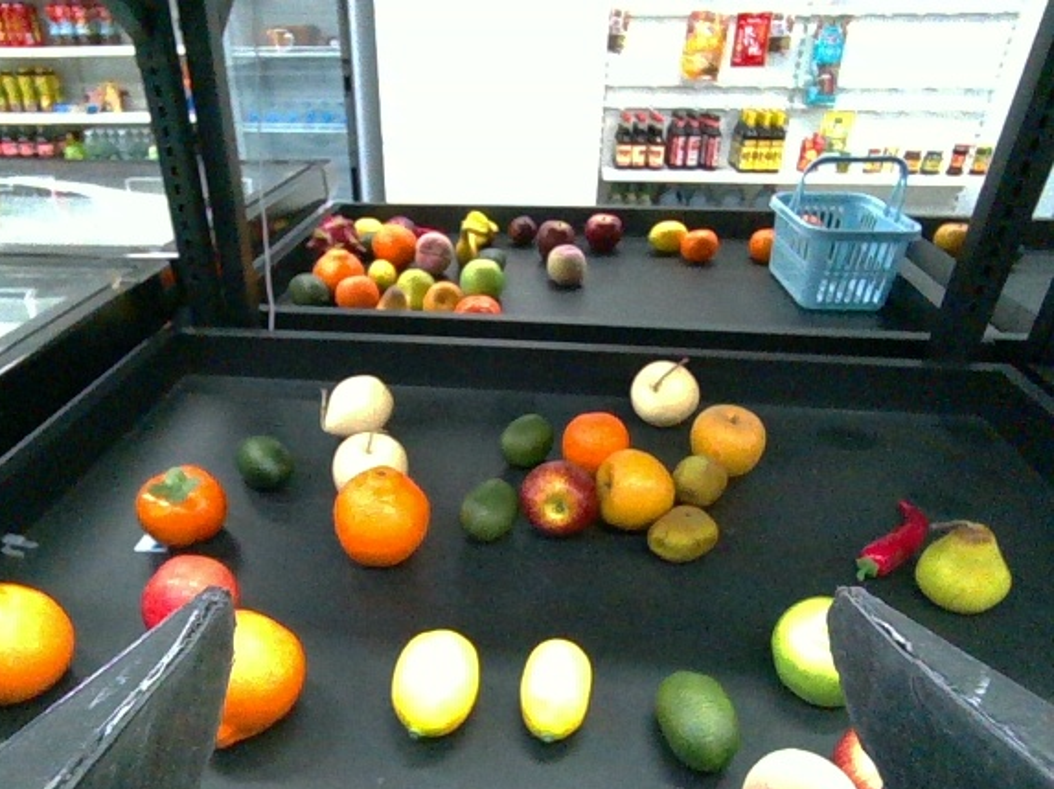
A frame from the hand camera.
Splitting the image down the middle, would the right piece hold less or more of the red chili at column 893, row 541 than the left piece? More
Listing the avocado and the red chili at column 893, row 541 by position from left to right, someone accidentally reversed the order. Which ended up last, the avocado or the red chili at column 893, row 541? The avocado
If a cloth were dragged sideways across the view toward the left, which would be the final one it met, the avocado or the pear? The avocado
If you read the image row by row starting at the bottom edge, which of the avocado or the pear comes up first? The avocado
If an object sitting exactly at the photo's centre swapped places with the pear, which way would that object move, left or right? Right
